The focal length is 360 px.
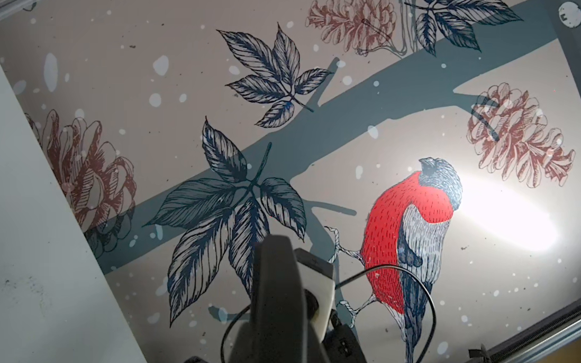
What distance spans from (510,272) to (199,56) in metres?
0.739

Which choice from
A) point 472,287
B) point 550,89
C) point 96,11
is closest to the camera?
point 96,11

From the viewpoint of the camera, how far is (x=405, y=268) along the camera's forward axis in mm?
742

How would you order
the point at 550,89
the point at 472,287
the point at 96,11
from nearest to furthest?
the point at 96,11, the point at 550,89, the point at 472,287

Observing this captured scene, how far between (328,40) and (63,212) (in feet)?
1.765

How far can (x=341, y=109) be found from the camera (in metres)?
0.672

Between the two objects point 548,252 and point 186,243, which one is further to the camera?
point 548,252

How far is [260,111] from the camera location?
661 millimetres

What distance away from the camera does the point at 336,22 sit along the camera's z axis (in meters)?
0.648

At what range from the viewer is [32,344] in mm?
434

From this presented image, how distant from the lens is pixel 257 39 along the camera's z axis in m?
0.641

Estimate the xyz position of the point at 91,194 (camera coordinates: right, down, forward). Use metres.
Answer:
(-0.377, 0.020, 0.668)

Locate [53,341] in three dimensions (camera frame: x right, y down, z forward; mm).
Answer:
(-300, 185, 465)

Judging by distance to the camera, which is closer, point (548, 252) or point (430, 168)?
point (430, 168)

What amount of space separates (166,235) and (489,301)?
661mm

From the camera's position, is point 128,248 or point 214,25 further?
point 128,248

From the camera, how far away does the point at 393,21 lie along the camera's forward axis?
25.77 inches

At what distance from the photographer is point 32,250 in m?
0.485

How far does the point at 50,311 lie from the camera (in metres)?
0.477

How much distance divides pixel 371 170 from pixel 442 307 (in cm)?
30.5

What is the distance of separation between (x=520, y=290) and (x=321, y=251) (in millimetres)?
426

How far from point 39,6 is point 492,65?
85.9cm

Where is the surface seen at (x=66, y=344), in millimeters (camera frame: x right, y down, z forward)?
(-296, 197, 486)
